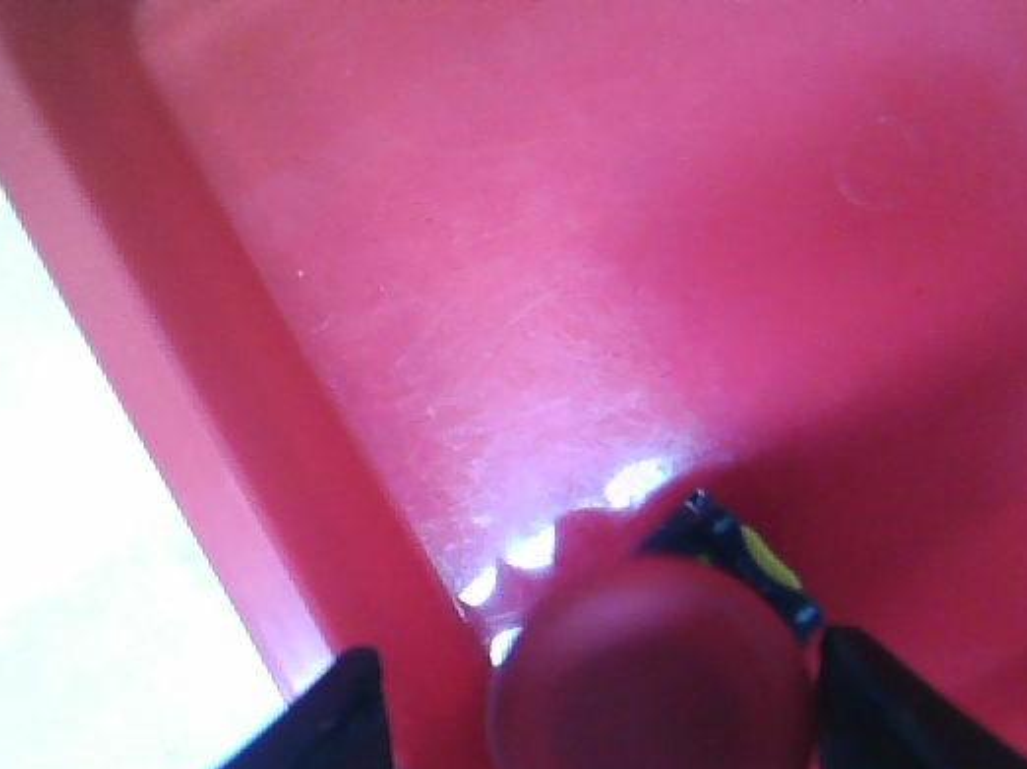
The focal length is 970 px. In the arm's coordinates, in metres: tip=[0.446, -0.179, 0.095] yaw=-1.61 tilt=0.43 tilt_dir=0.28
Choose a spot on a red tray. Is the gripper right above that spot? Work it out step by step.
Red tray: at (429, 280)
Going straight down, the gripper lands at: (617, 715)
Offset right in the image ~ -0.044 m
Offset up in the image ~ 0.069 m
Image right, in the arm's axes = (cos(yaw), sin(yaw)) = (cos(-1.61), sin(-1.61)) = (-0.039, -0.999)
Image up, in the arm's axes = (-sin(yaw), cos(yaw)) = (0.999, -0.039)
Move = offset right * image right + offset up * image up = -0.044 * (-0.039, -0.999) + 0.069 * (0.999, -0.039) = (0.071, 0.041) m
Goal = tip + move = (0.446, -0.179) + (0.071, 0.041) = (0.517, -0.138) m
Length of the move = sqrt(0.071**2 + 0.041**2) = 0.082 m
Lined up (within 0.02 m)? 0.082 >= 0.02, so no
